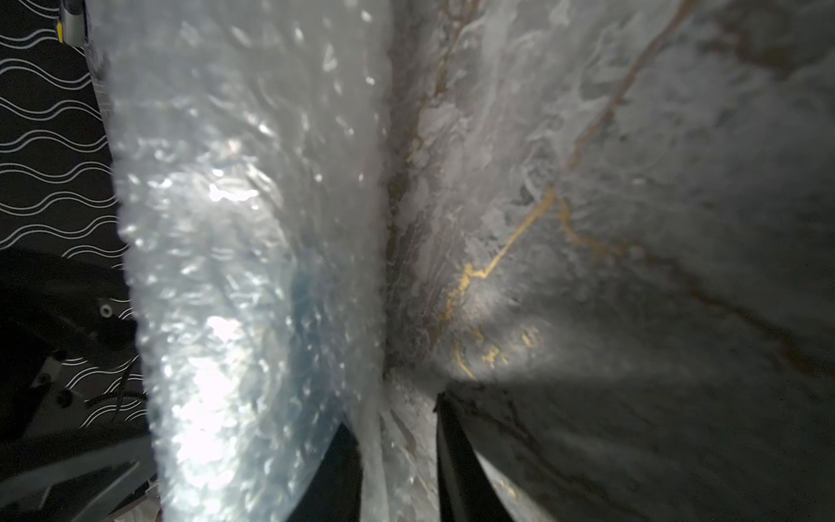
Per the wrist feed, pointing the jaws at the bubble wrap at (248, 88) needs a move up.
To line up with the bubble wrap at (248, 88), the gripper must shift left.
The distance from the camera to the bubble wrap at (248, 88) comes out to six centimetres.
